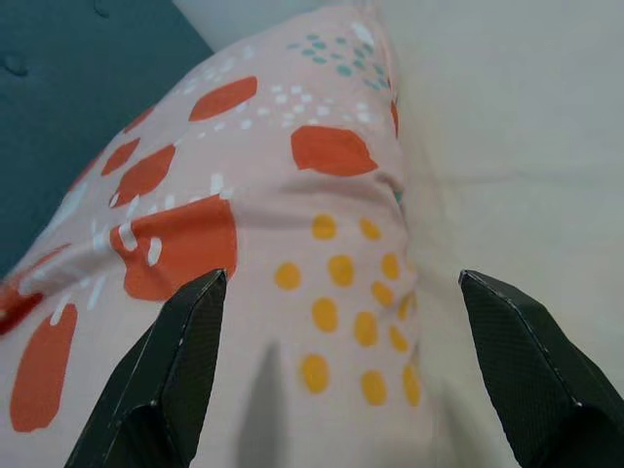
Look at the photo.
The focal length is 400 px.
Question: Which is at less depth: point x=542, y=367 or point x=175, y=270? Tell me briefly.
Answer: For point x=542, y=367 versus point x=175, y=270, closer to the camera is point x=542, y=367.

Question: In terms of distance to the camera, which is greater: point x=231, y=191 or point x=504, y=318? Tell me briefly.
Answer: Between point x=231, y=191 and point x=504, y=318, the greater distance from the camera belongs to point x=231, y=191.

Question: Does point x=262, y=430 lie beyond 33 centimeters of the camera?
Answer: no

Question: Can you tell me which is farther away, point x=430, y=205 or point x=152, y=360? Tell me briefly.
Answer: As for point x=430, y=205 and point x=152, y=360, the farther away is point x=430, y=205.

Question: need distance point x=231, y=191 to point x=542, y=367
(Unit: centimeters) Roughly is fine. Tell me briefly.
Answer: The real-world distance between point x=231, y=191 and point x=542, y=367 is approximately 17 centimeters.

